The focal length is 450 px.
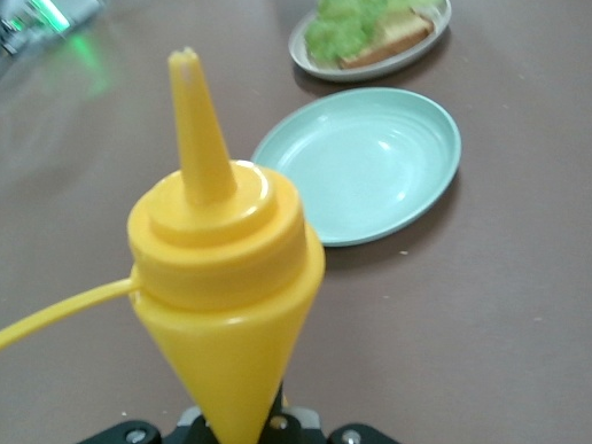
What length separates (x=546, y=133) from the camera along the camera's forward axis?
39.2 centimetres

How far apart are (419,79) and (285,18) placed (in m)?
0.299

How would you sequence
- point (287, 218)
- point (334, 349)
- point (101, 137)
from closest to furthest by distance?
point (287, 218) → point (334, 349) → point (101, 137)

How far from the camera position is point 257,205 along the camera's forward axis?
0.086 m

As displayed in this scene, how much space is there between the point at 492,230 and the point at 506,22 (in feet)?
0.986

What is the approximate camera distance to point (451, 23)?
1.788 ft

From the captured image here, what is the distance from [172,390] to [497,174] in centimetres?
32.2

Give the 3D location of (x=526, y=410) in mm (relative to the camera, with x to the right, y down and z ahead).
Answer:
(137, 113, 263)

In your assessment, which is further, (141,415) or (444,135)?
(444,135)

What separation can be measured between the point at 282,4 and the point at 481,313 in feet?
2.025

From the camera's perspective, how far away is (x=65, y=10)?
998 mm

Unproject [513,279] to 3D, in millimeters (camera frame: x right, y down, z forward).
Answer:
(155, 41, 317)

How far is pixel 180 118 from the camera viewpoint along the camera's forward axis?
0.082 metres

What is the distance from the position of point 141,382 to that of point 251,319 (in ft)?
1.038

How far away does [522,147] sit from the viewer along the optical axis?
15.37 inches

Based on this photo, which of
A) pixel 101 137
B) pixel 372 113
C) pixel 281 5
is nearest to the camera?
pixel 372 113

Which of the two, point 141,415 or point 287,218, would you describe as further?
point 141,415

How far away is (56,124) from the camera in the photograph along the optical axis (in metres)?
0.715

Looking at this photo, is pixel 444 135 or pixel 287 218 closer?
pixel 287 218

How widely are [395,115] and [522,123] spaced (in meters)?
0.117

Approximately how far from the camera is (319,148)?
46.4cm

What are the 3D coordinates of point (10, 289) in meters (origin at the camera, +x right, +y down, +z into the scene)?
(-0.320, 0.076, 0.488)

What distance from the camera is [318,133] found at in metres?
0.477
